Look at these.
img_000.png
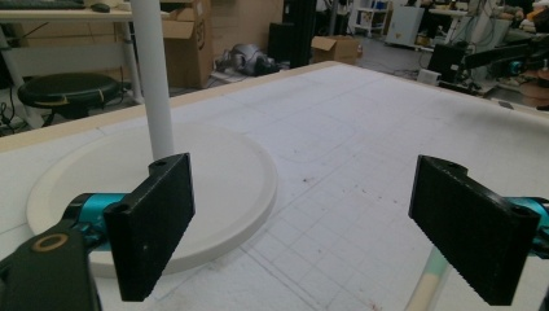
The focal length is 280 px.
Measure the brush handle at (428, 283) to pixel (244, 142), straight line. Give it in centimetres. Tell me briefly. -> Straight-line distance, the brush handle at (428, 283) to pixel (244, 142): 21.7 centimeters.
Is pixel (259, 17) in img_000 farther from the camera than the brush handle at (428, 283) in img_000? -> Yes.
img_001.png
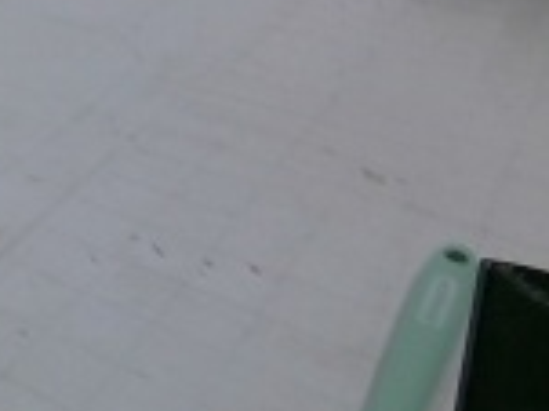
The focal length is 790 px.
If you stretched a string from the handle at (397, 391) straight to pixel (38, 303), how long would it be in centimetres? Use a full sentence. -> In the real scene, the handle at (397, 391) and pixel (38, 303) are separated by 10.0 centimeters, point to point.
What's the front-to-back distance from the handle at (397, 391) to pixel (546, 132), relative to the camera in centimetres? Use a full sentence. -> Relative to the camera, pixel (546, 132) is deeper than the handle at (397, 391) by 13.4 centimeters.
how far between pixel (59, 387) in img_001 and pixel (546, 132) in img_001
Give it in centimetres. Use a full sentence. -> Measured point to point, pixel (59, 387) in img_001 and pixel (546, 132) in img_001 are 23.5 centimeters apart.
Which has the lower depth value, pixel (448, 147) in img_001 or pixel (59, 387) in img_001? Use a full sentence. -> Of pixel (448, 147) in img_001 and pixel (59, 387) in img_001, the camera is closer to pixel (59, 387) in img_001.
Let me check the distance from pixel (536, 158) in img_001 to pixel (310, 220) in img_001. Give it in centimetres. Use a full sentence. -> Pixel (536, 158) in img_001 and pixel (310, 220) in img_001 sit about 10.3 centimeters from each other.
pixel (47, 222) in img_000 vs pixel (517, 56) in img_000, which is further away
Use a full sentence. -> Between pixel (47, 222) in img_000 and pixel (517, 56) in img_000, the more distant from the lens is pixel (517, 56) in img_000.
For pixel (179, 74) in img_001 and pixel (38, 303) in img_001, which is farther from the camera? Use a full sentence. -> Measured from the camera, the farther of pixel (179, 74) in img_001 and pixel (38, 303) in img_001 is pixel (179, 74) in img_001.
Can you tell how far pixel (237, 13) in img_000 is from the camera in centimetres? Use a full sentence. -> The z-distance from the camera to pixel (237, 13) in img_000 is 294.2 centimeters.
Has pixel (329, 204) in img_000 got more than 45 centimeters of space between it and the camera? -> No.
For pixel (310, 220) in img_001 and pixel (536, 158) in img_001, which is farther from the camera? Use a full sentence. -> Depth comparison of pixel (310, 220) in img_001 and pixel (536, 158) in img_001: the farther is pixel (536, 158) in img_001.
